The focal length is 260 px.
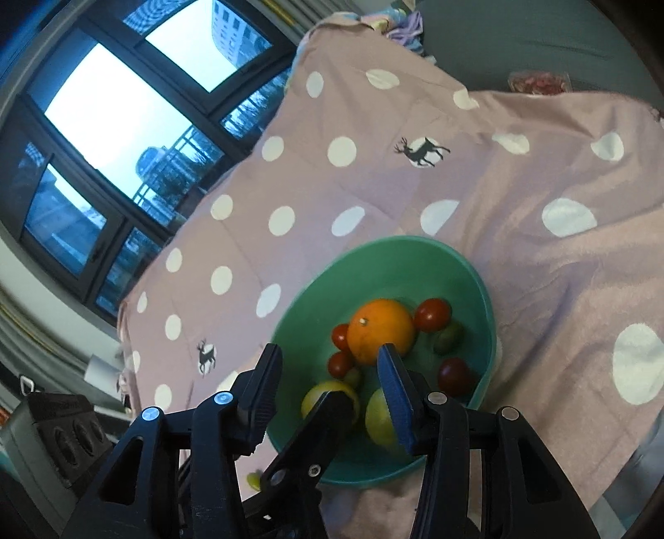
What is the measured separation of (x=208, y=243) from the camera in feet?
1.905

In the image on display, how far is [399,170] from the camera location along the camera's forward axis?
1.382ft

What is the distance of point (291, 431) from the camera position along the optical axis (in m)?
0.193

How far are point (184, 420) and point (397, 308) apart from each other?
7.19 inches

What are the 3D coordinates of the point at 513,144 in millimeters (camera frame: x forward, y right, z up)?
(267, 275, 209)

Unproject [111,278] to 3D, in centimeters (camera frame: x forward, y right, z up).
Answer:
(103.7, -121.8, 3.0)

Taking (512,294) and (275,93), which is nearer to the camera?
(512,294)

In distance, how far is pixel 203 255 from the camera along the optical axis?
1.905ft

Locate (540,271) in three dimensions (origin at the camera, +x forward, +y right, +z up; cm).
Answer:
(17.6, 19.2, 1.1)

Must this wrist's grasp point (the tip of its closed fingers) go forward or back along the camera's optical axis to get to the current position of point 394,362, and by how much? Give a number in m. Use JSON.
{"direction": "back", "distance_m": 0.033}

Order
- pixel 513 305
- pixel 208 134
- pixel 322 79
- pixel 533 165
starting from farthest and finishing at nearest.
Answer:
1. pixel 208 134
2. pixel 322 79
3. pixel 533 165
4. pixel 513 305

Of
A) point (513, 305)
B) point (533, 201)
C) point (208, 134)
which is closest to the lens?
point (513, 305)

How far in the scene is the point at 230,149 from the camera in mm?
1033

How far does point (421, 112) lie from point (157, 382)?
0.856 m

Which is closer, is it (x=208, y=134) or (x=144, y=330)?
(x=144, y=330)

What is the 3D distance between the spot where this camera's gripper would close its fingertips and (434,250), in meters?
0.111

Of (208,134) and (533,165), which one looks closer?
(533,165)

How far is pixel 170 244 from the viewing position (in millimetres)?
627

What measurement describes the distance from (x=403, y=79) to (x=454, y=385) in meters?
0.533

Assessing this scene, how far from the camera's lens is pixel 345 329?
0.259 metres

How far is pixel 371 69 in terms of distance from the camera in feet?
1.244

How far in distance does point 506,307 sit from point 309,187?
45.4cm

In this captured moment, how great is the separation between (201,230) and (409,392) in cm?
64.7

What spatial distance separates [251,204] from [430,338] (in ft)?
1.659

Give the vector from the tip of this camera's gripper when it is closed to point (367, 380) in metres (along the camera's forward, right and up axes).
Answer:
(0.104, 0.035, -0.056)

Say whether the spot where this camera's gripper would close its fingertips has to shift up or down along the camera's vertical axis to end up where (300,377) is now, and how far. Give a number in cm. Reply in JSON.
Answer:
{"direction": "down", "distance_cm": 5.9}

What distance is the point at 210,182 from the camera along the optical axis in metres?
1.150
